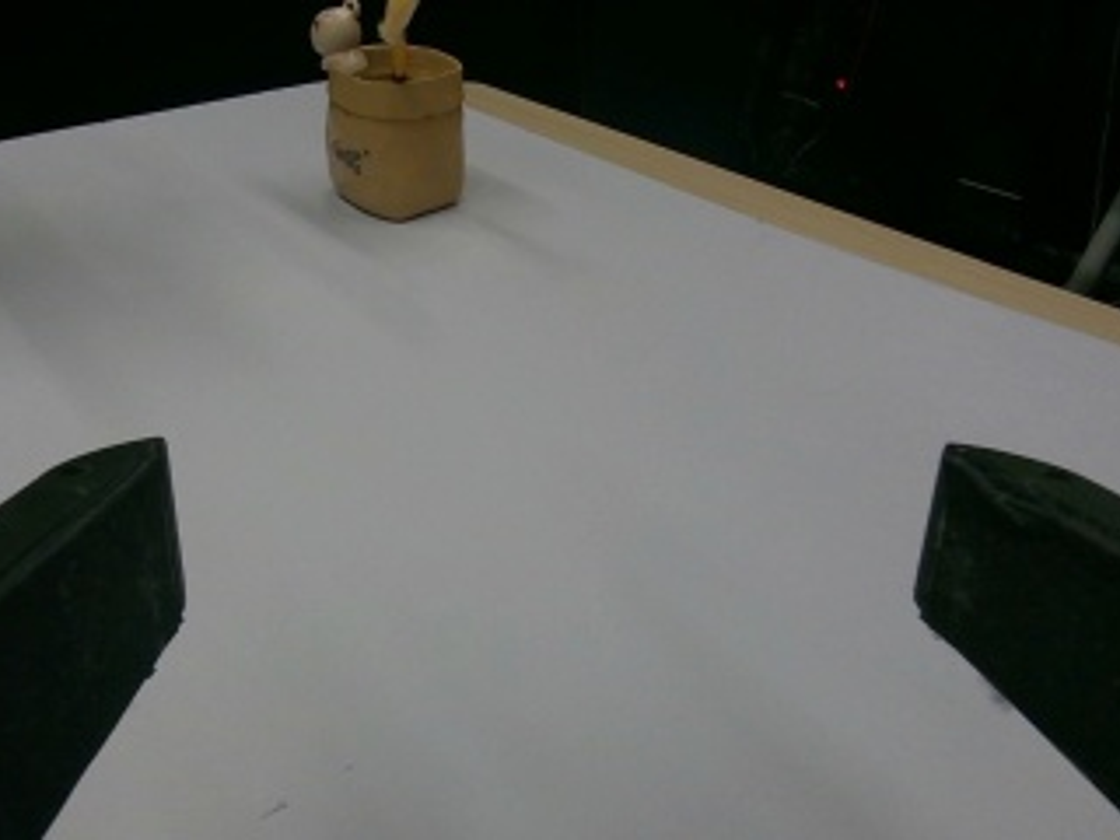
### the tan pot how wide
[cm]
About 7.4 cm across.

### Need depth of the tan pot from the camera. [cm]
It's roughly 40.1 cm from the lens.

